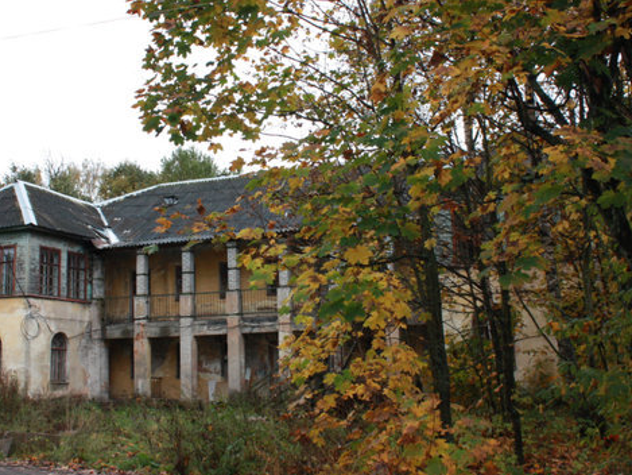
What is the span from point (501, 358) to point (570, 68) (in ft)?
10.3

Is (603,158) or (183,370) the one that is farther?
(183,370)

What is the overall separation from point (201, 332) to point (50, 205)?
23.1 ft

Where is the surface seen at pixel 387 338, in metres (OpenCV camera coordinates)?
(0.62, 0.87, 5.73)

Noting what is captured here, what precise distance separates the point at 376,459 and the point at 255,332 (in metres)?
17.4

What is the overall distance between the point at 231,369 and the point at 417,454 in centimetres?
1730

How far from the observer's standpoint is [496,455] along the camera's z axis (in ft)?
16.3

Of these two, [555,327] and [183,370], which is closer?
[555,327]

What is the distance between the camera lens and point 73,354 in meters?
21.4

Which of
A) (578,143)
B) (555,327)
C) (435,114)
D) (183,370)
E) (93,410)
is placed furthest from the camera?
(183,370)

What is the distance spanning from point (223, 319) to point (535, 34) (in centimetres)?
1868

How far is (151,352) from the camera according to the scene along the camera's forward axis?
23326 mm

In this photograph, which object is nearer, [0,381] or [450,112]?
[450,112]

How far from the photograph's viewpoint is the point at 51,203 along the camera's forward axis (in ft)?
74.8

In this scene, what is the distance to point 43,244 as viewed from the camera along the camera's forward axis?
20574 millimetres

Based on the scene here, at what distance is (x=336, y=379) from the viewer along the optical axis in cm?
429

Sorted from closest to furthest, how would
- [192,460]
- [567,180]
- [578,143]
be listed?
[578,143] → [567,180] → [192,460]

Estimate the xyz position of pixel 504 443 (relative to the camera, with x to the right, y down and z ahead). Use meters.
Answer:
(2.06, 2.25, 7.31)

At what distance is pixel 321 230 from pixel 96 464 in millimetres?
9401

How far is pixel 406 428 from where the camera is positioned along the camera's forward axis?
379 centimetres

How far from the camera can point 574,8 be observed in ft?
12.5

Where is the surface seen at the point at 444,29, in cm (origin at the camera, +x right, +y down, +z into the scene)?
(73, -119, 375)

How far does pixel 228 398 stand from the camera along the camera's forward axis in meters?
18.7
